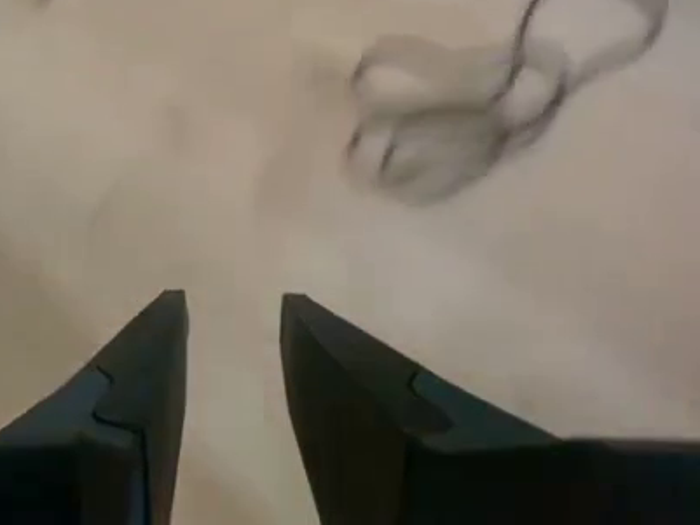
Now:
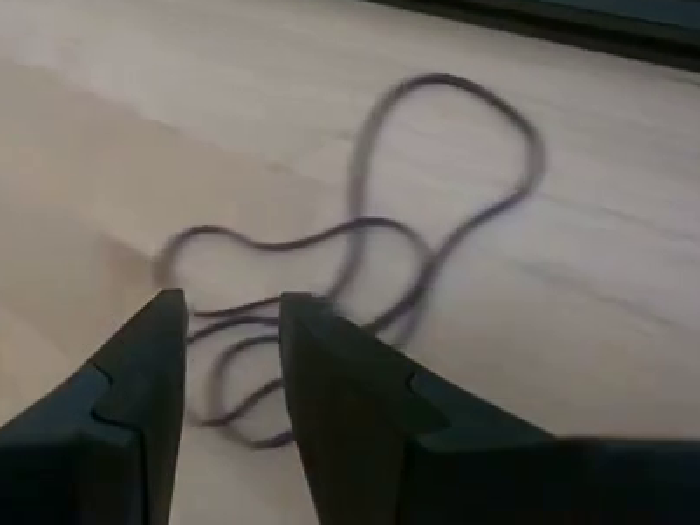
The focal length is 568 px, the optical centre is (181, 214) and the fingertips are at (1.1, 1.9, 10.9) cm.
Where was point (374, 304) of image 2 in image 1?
[519, 112]
